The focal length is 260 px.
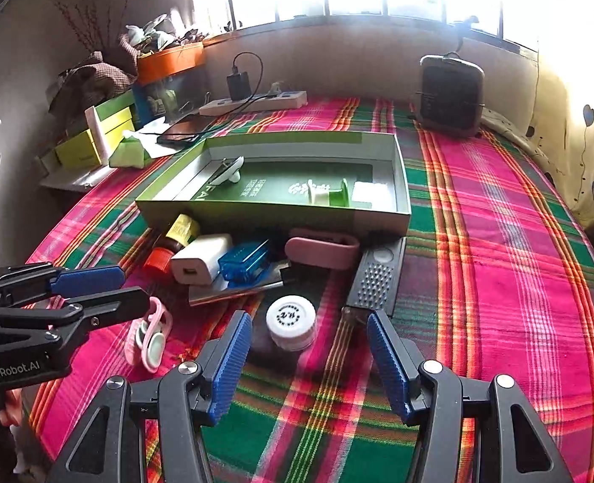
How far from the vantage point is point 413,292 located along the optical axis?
0.505ft

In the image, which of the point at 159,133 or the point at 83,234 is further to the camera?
the point at 159,133

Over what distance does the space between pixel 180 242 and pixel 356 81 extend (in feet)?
1.855

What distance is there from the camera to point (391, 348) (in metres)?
0.085

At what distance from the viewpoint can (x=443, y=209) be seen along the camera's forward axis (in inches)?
8.23

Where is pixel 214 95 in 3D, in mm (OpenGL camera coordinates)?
(-258, 452, -690)

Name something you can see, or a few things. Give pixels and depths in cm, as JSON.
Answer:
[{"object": "black grater", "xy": [377, 278], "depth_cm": 13.9}, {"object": "white jar", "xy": [291, 321], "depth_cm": 13.1}]

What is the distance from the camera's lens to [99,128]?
0.399 m

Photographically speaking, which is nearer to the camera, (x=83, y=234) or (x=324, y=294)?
(x=324, y=294)

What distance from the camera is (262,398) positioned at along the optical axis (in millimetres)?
117

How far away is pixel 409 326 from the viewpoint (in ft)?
0.450

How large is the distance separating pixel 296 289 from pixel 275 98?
46.6 centimetres

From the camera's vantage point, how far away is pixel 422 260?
0.172m

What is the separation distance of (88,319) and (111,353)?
70mm

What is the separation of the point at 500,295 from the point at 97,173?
0.675 m

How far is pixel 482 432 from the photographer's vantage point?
48 mm

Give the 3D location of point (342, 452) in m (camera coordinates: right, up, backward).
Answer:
(0.020, -0.099, -0.092)
